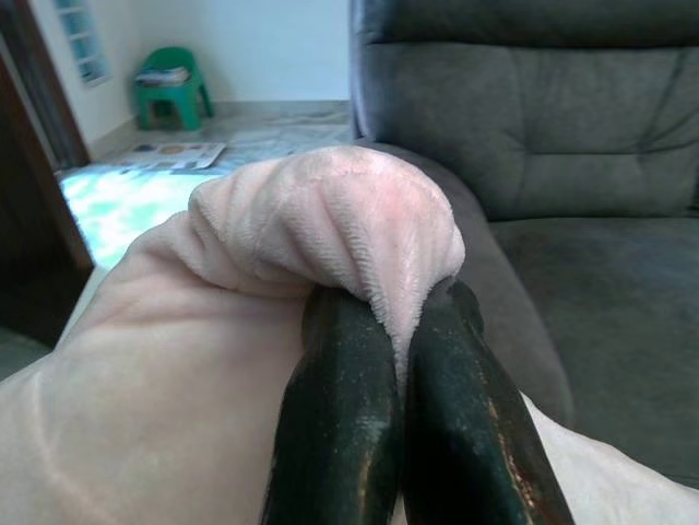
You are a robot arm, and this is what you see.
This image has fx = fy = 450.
Q: Does point <388, 32> lie farther from the camera than point <163, 305>? Yes or no?
A: yes
Q: What depth does the camera see point <559, 175> at? Answer in a sentence.
A: Point <559, 175> appears at a camera distance of 83.6 cm.
Q: Given 16 cm, is point <158, 248> nearer the camera than that? Yes or no?
A: yes
Q: How far is point <134, 257> from where the picture was taken? Answer in a sentence.
A: The distance from the camera to point <134, 257> is 12.7 cm.
Q: Quick check: how far is point <166, 399> from point <134, 257>? Answer in a sentence.
A: A straight line from point <166, 399> to point <134, 257> would be 4.4 cm long.
Q: Any idea how far point <559, 175> is from point <163, 305>? Answer in a sentence.
A: The real-world distance between point <559, 175> and point <163, 305> is approximately 86.4 cm.
Q: From this vantage point, how far off is point <615, 153>? Answer in a sentence.
A: Point <615, 153> is at a depth of 83.7 cm.
